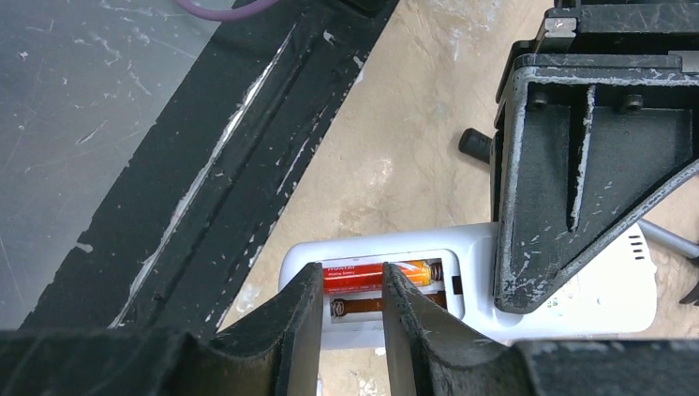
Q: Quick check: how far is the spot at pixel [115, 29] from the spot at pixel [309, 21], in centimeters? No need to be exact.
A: 14 cm
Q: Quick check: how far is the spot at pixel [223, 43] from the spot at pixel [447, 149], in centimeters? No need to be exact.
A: 19 cm
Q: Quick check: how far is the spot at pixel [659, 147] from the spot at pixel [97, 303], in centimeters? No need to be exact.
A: 31 cm
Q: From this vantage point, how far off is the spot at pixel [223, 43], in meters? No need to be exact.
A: 0.31 m
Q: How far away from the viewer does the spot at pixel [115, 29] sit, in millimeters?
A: 297 mm
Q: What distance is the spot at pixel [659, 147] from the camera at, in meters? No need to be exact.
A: 0.13 m
